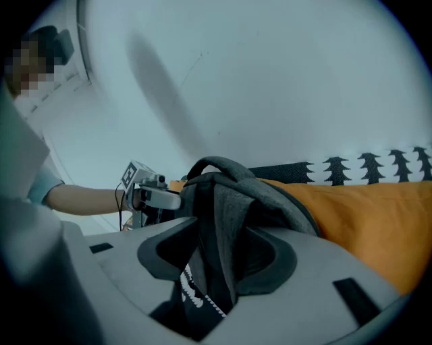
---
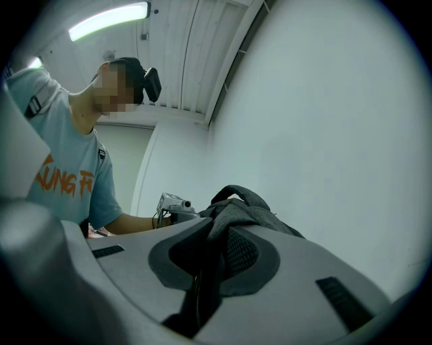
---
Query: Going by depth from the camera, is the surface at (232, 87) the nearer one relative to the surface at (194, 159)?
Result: yes
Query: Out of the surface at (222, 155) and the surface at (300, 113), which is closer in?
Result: the surface at (300, 113)
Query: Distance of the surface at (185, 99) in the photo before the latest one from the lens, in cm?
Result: 25.8 cm
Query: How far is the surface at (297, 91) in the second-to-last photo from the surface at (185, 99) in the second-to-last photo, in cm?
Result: 27.5 cm
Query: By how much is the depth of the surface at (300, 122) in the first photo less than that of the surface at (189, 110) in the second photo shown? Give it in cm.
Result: 185.4 cm
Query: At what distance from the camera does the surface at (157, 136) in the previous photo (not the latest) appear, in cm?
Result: 53.1 cm
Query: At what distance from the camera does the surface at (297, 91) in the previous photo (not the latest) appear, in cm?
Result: 11.6 cm
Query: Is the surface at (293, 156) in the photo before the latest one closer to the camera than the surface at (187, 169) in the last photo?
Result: yes
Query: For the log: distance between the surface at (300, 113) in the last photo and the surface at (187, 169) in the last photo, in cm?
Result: 160.7 cm
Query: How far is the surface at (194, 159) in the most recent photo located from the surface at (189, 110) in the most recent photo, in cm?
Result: 117.8 cm
